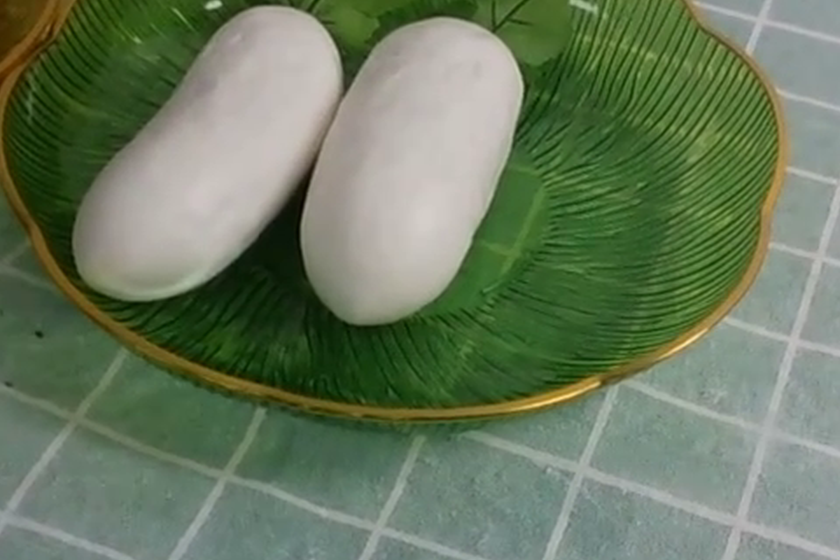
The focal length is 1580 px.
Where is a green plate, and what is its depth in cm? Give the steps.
Pixel: (629, 221)
Edge pixels: (35, 56), (761, 261)
Span in pixels = sqrt((761 - 35)^2 + (261 - 56)^2) = 754 px
Physical span ≈ 24.9 cm
Distance = focal length * physical span / span in pixels = 1580 * 24.9 / 754 = 52.2 cm
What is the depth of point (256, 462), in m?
0.47
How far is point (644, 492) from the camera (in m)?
0.47
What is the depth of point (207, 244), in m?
0.48
